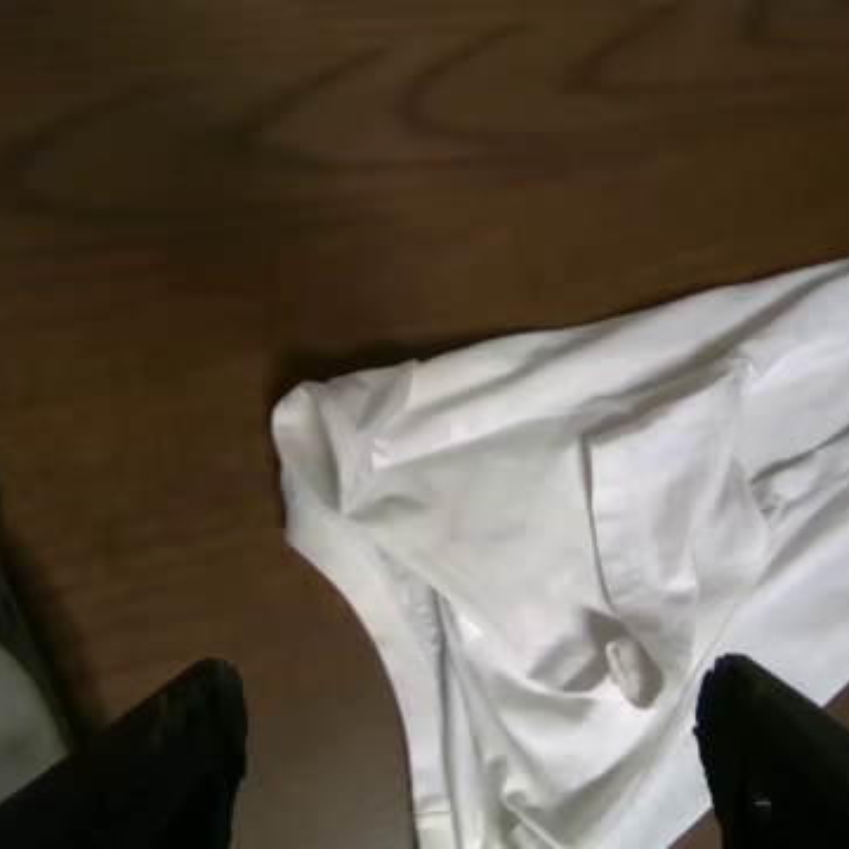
1. How far would the fingers have to move in a straight line to touch the white T-shirt at pixel 675,484? Answer in millimetres. Tell me briefly.
My estimate: 305 millimeters.
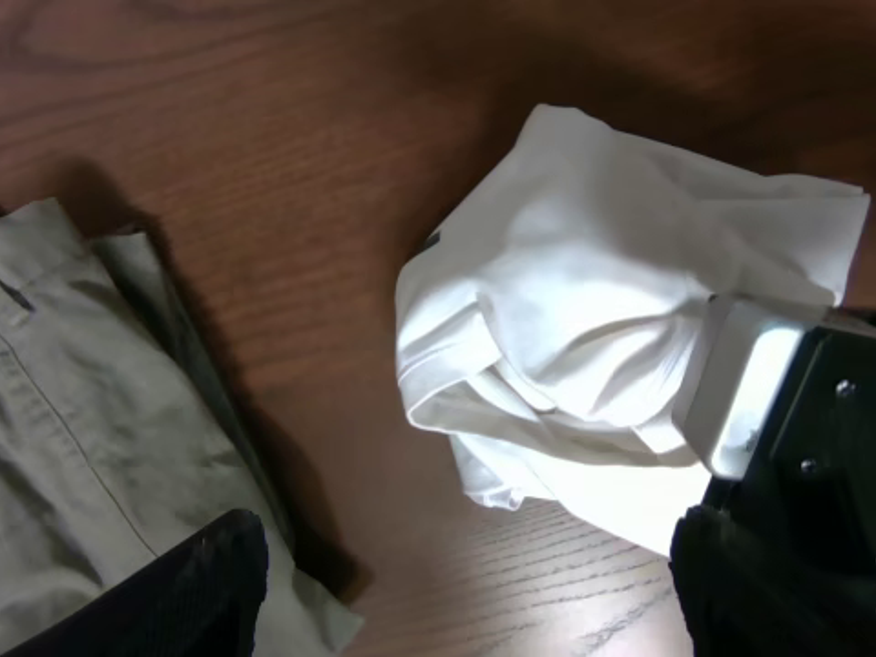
2. How far would the fingers have to move in a straight line to touch the white T-shirt at pixel 610,227? Answer in millimetres. Tell me briefly.
My estimate: 169 millimeters.
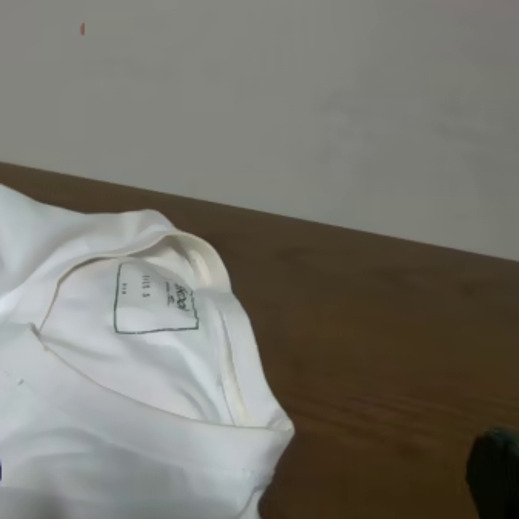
3. How far would the fingers have to move in a straight line to touch the white T-shirt at pixel 19,318? Answer in millimetres. Tell me briefly.
My estimate: 173 millimeters.
